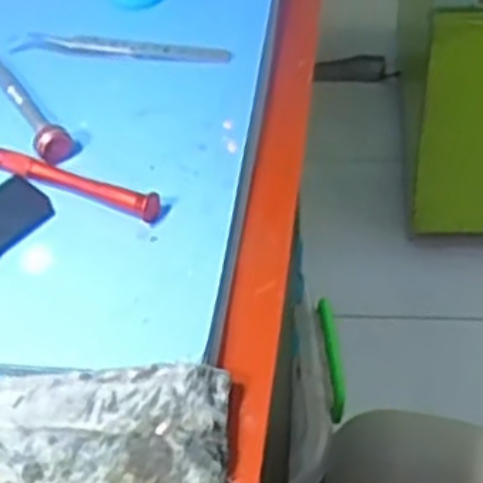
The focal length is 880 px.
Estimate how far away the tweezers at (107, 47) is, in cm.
46.5
